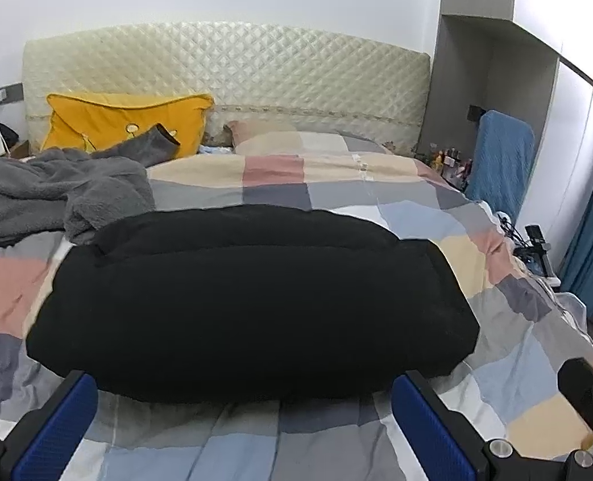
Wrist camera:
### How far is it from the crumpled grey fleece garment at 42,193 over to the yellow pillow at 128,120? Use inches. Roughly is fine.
21 inches

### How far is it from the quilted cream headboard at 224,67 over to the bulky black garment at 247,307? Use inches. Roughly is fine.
47 inches

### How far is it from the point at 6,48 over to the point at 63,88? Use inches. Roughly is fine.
17 inches

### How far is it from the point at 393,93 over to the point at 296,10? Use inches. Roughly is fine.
22 inches

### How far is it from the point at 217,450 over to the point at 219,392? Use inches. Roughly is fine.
3 inches

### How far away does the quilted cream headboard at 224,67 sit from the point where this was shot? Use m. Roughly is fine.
1.24 metres

